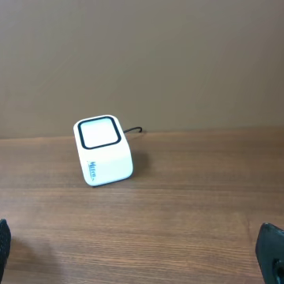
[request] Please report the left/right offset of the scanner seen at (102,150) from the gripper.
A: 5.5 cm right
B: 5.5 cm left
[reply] B: 5.5 cm left
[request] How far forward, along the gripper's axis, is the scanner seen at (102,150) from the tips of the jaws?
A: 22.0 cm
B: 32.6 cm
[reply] B: 32.6 cm
